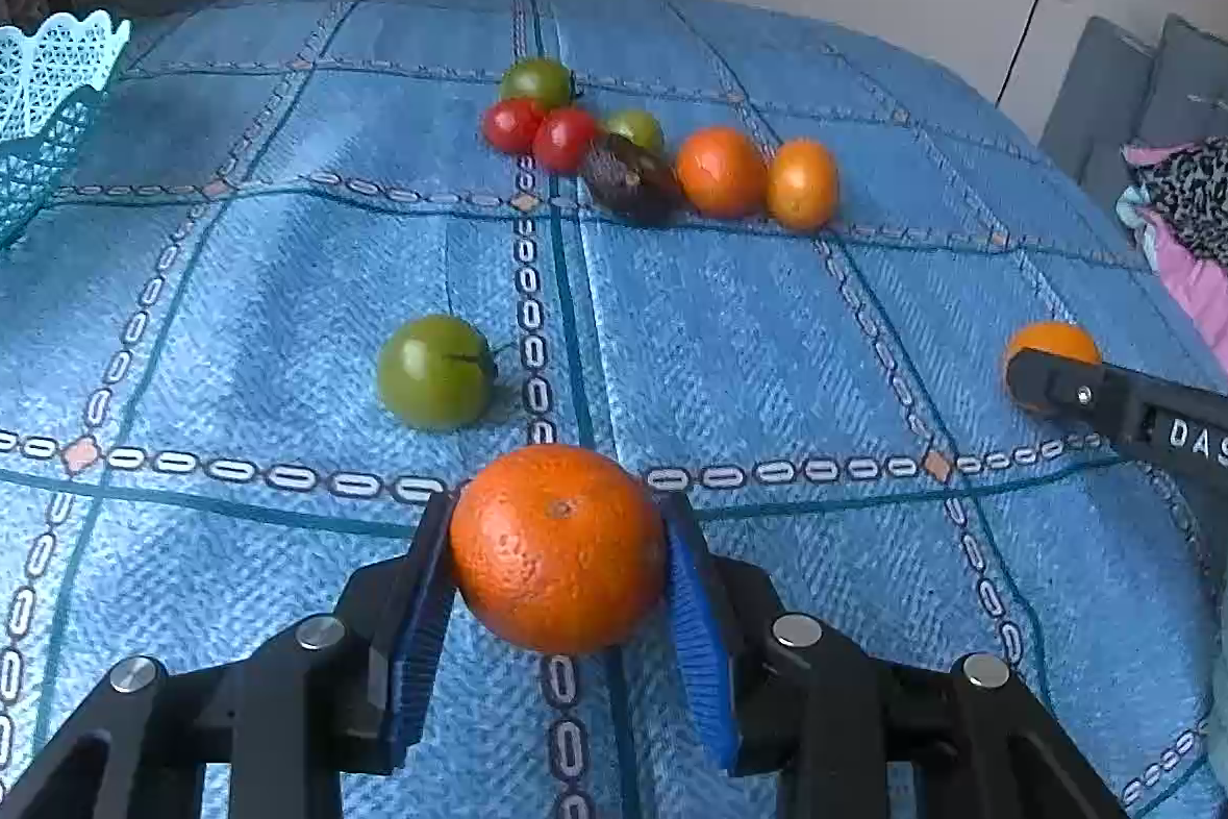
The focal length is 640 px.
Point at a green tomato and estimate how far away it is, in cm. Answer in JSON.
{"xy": [435, 367], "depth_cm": 15.1}
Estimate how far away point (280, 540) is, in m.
0.134
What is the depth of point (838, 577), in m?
0.147
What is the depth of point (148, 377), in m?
0.157
